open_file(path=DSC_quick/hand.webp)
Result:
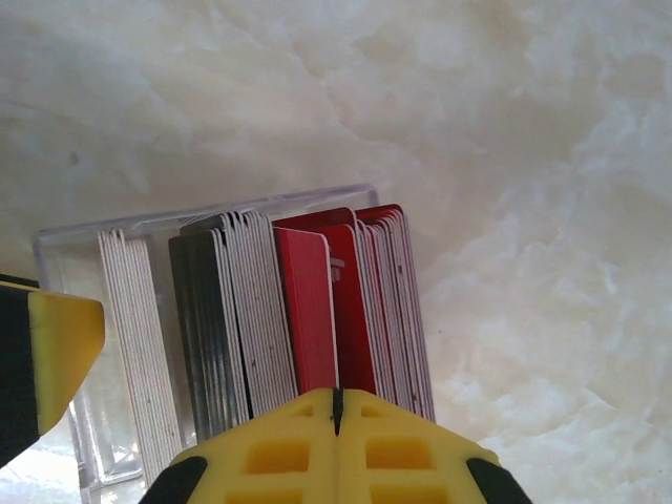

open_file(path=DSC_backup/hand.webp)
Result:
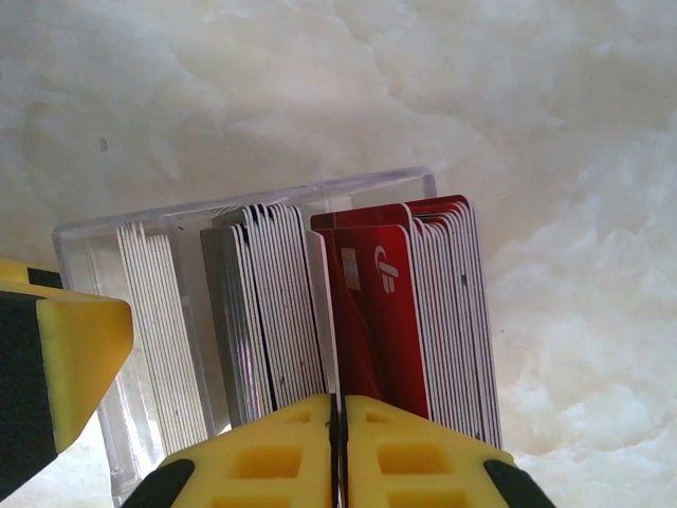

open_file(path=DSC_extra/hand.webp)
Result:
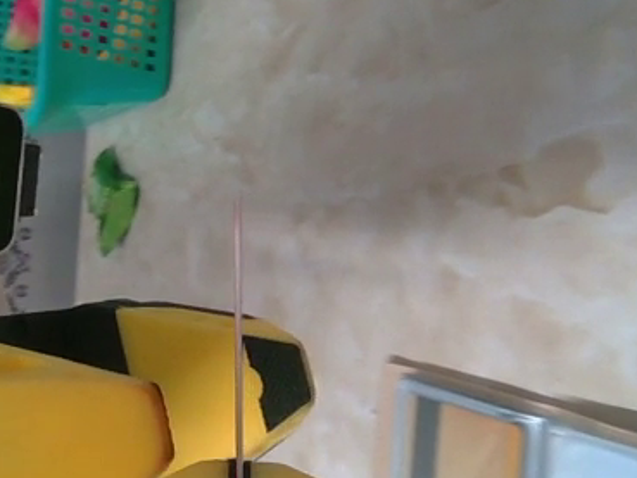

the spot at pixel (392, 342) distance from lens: 30.6 centimeters
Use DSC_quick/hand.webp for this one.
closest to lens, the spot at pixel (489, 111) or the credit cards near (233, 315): the credit cards near (233, 315)
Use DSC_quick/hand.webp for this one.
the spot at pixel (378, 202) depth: 18.6 centimeters
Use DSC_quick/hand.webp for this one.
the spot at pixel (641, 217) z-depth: 21.4 centimeters
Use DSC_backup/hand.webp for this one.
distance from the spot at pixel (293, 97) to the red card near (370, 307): 9.7 centimeters
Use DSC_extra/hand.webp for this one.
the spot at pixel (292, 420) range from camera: 15.9 centimeters
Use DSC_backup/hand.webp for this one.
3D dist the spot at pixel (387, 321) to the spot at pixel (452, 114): 10.5 centimeters
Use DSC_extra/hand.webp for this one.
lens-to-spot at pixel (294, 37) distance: 37.8 centimeters
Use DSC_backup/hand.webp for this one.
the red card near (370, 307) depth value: 9.5 centimeters
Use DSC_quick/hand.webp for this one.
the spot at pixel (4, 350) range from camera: 9.0 centimeters
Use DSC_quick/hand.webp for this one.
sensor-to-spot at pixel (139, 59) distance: 16.4 centimeters
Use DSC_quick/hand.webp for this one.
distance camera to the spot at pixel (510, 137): 19.7 centimeters
